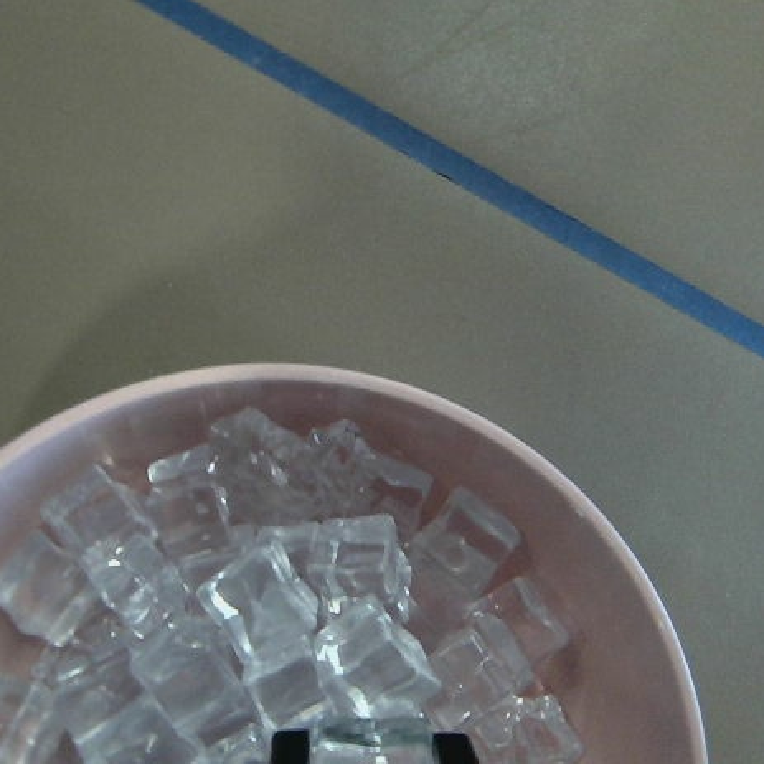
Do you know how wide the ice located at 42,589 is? 0.027 metres
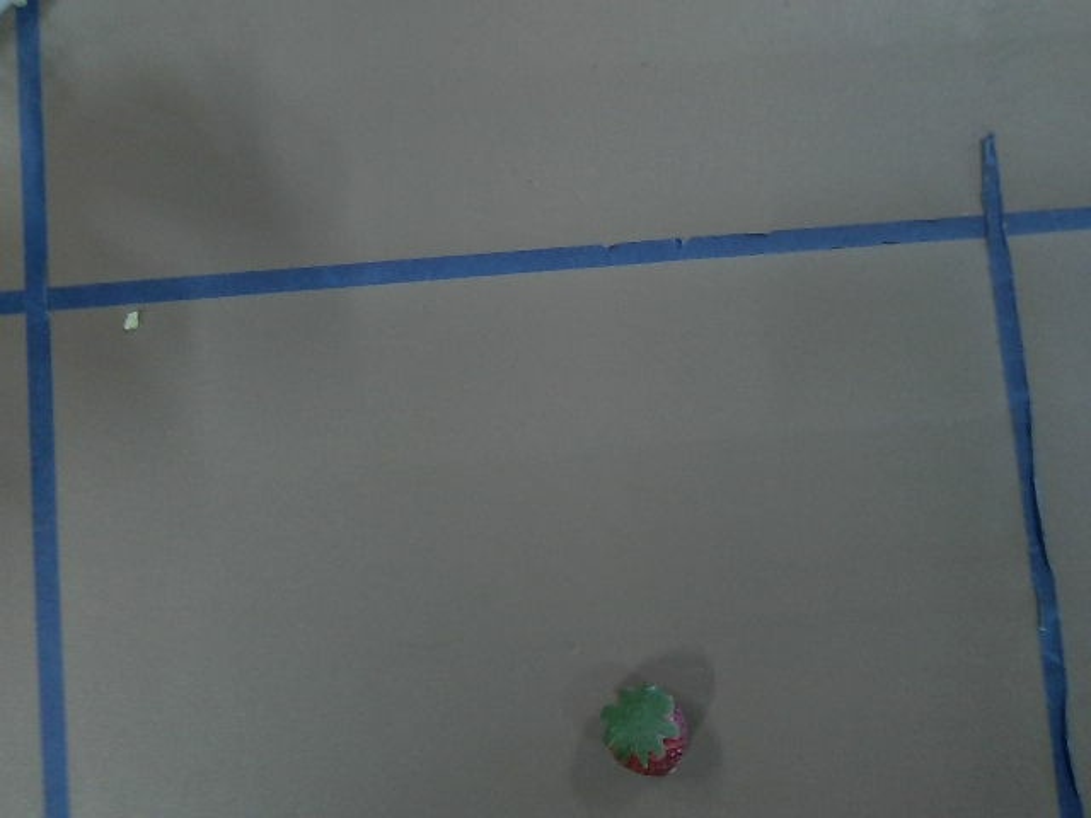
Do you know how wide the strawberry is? 0.030 metres
